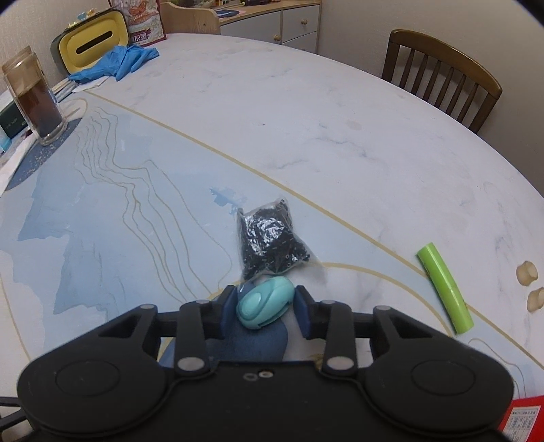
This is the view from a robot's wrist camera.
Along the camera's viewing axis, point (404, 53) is 653 millimeters out.
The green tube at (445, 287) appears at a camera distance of 160 millimeters.
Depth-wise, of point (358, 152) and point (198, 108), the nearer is point (358, 152).
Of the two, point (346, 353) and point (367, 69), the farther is point (367, 69).
